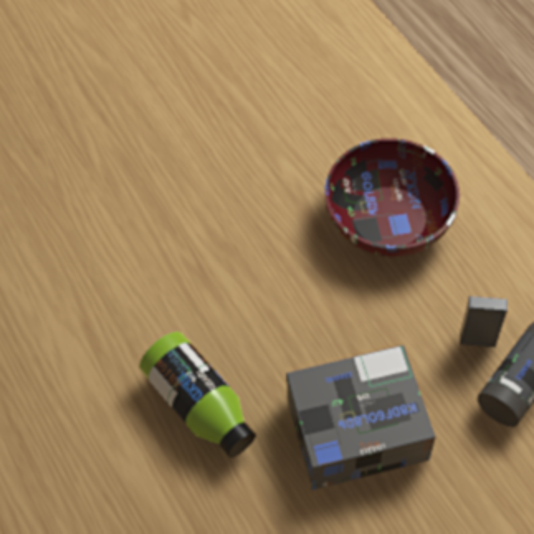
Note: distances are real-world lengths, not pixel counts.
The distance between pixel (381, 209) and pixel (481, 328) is 17.7 centimeters.
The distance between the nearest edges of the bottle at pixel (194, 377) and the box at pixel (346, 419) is 3.6 centimeters.
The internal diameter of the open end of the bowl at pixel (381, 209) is 12.5 centimeters.
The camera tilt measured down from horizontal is 59 deg.
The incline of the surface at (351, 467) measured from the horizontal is 89 deg.
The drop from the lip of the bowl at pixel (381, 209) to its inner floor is 4.4 centimeters.
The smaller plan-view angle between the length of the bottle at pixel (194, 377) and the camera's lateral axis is 51 deg.
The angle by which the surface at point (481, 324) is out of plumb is 0 deg.
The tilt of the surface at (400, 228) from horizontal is 0 deg.
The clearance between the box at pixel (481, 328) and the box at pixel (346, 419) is 6.3 centimeters.
